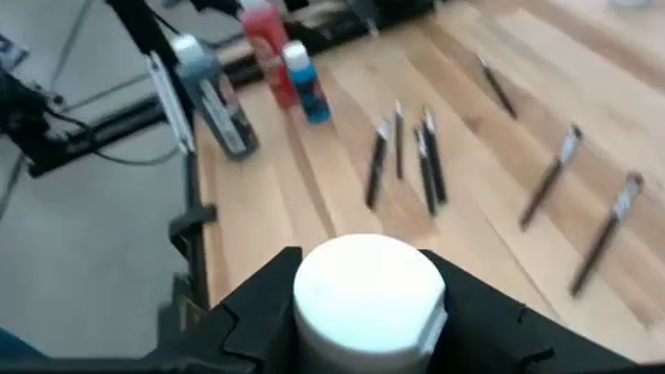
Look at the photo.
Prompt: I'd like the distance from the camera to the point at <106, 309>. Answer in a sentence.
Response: From the viewpoint of this photo, the point at <106, 309> is 1621 millimetres away.

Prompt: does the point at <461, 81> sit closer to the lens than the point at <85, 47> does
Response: Yep

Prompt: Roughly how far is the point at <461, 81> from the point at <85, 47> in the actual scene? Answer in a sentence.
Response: The vector from the point at <461, 81> to the point at <85, 47> has a length of 3833 millimetres.

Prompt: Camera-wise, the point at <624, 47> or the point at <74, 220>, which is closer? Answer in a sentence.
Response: Checking the point at <624, 47> against the point at <74, 220>, the one with less depth is the point at <624, 47>.

